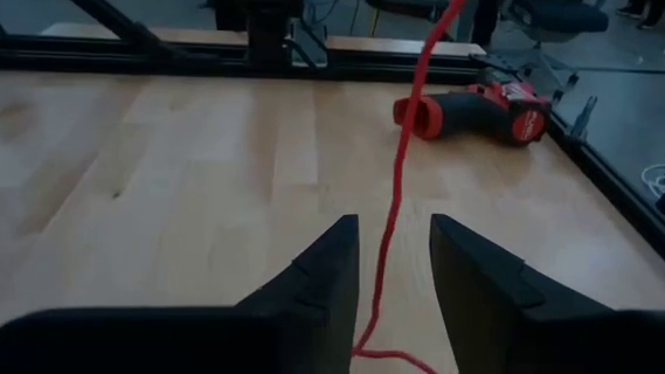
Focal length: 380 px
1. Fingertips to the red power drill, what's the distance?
Something like 36.6 cm.
